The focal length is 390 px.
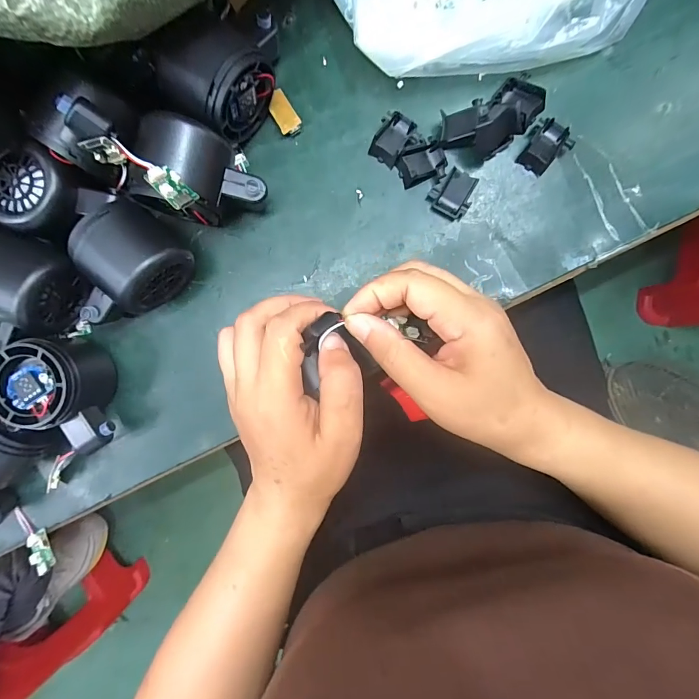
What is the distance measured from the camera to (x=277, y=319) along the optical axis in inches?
8.21

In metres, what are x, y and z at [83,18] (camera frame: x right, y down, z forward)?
(-0.118, -0.147, 0.173)

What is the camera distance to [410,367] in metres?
0.207

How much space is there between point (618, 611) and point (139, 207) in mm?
345

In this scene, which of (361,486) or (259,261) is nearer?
(259,261)

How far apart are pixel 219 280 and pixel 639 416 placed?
0.947 m

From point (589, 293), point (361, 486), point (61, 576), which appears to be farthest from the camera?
point (589, 293)

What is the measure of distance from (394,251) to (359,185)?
0.175 feet

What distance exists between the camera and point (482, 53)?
24.5 cm

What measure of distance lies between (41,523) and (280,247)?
291 mm

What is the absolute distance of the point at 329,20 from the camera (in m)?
0.274

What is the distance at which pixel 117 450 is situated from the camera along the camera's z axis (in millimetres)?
302

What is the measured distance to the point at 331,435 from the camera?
0.687ft

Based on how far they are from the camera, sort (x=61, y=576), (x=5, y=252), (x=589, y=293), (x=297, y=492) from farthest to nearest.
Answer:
(x=589, y=293)
(x=61, y=576)
(x=5, y=252)
(x=297, y=492)

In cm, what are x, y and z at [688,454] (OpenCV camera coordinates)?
(21.5, 6.6, 24.7)

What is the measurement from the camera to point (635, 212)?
269 millimetres

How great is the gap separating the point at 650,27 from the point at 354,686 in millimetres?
426

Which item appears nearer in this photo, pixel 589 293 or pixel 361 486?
pixel 361 486

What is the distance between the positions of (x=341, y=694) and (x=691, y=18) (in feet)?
1.480

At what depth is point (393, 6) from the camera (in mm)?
255

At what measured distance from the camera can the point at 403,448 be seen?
1.073ft

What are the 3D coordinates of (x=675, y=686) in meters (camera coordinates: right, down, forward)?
(0.117, 0.121, 0.140)

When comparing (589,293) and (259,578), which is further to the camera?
(589,293)
